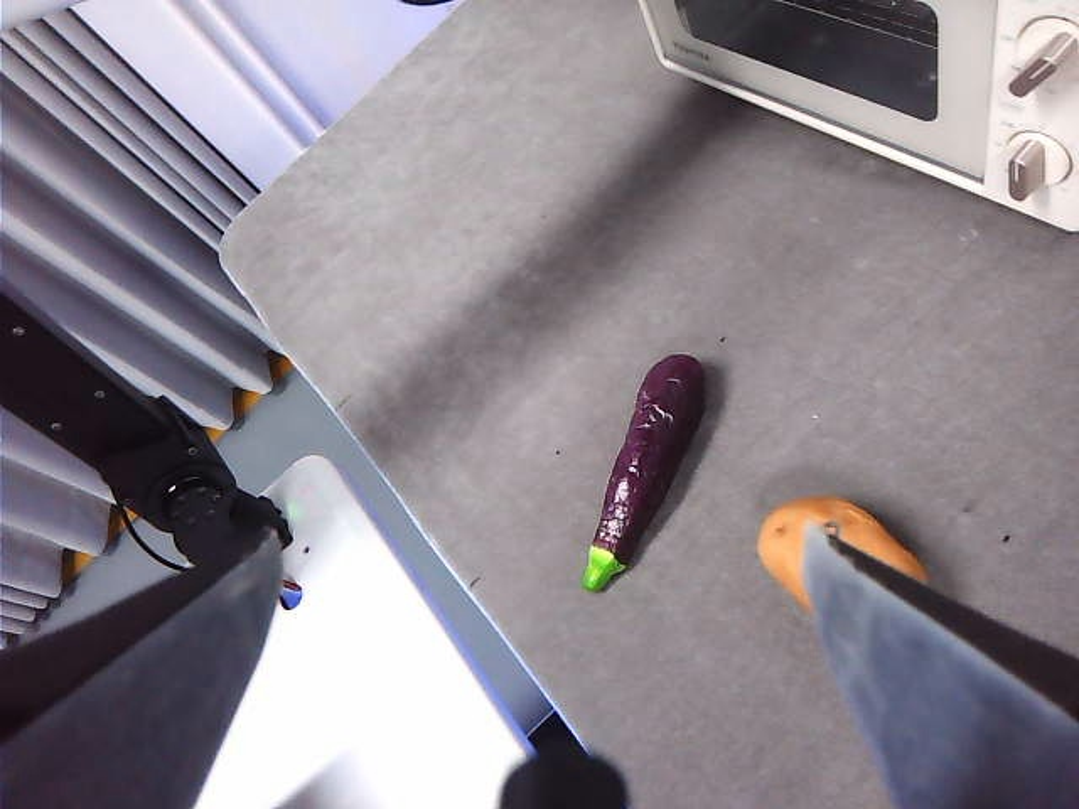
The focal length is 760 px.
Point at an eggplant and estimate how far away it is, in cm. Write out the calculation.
Location: (668, 408)
Edge pixels: (614, 573), (686, 354)
Size in the image = sqrt((686 - 614)**2 + (573 - 354)**2) = 231 px
Physical size ~ 15.4 cm
Distance = focal length * physical size / size in the image = 760 * 15.4 / 231 = 50.7 cm
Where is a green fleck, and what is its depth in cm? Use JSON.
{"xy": [604, 565], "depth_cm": 48.2}
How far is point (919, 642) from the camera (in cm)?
10.1
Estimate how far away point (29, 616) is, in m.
1.708
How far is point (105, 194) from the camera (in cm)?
140.0
